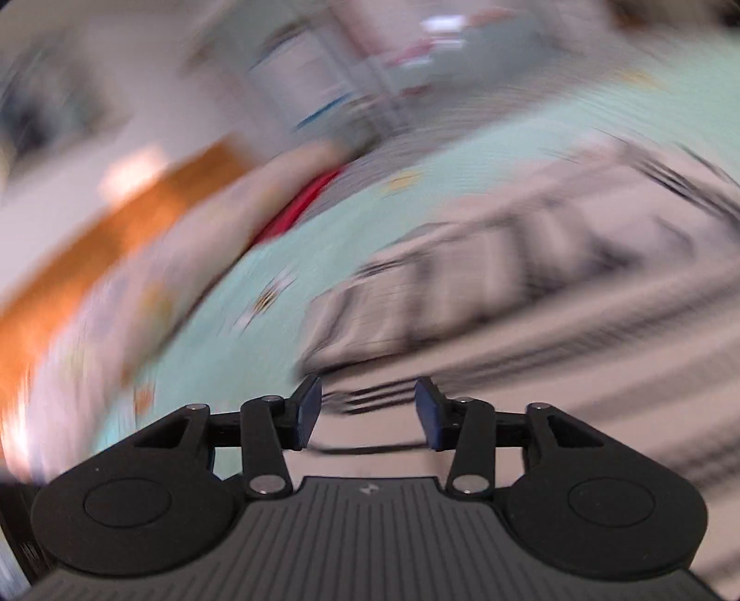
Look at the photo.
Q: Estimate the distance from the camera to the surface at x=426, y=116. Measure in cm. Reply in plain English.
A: Around 202.1cm.
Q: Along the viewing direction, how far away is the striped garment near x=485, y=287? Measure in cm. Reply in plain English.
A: Around 26.6cm.
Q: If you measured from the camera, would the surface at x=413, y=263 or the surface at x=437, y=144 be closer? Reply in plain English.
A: The surface at x=413, y=263, I think.
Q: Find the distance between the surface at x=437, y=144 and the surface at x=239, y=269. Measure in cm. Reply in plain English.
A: They're about 64.4cm apart.
